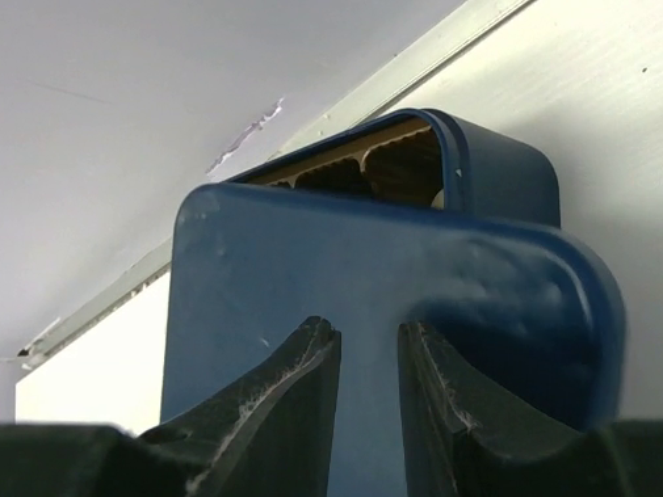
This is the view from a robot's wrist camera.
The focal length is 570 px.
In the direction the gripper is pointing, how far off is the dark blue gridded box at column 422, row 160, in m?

0.077

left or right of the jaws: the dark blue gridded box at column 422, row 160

right

